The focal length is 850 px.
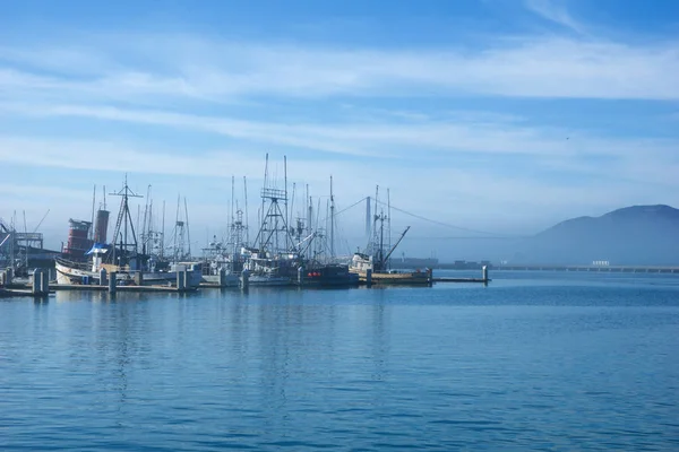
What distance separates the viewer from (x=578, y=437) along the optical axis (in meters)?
20.0

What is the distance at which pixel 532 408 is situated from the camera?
75.7ft

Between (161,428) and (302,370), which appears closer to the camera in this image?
(161,428)

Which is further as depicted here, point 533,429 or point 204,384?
point 204,384

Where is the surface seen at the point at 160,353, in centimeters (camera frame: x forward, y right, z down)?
(3366, -714, 507)

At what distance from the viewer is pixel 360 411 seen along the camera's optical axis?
2239 cm

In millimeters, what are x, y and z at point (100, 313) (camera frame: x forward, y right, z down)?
(54906, -15545, 5696)

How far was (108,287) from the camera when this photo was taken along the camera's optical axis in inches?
3147

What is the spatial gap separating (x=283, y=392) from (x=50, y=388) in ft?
23.0

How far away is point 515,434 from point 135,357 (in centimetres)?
1706

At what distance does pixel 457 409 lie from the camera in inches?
895

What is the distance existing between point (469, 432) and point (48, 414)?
1076 cm

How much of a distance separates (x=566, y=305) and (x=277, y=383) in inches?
2099

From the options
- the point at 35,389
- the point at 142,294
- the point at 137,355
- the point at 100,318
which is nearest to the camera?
the point at 35,389

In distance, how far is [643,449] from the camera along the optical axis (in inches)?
755

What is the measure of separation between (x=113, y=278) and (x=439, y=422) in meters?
59.4

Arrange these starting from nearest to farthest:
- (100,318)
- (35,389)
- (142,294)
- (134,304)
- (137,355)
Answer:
(35,389)
(137,355)
(100,318)
(134,304)
(142,294)

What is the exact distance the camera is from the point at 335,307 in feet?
211

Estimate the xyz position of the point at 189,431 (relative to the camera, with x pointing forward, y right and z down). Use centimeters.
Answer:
(2020, -358, 491)

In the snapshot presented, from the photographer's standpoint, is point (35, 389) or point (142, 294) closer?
point (35, 389)

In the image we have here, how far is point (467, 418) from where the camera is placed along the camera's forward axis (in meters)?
21.7

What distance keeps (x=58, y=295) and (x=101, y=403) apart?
56.2m

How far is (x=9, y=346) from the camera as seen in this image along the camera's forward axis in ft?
117
